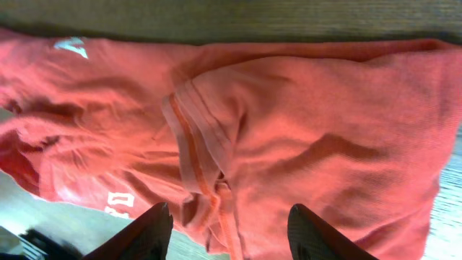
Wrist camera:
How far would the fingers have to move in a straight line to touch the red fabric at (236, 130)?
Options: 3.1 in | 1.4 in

3.1 in

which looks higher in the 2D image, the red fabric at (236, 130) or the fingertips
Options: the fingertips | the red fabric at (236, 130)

the red fabric at (236, 130)

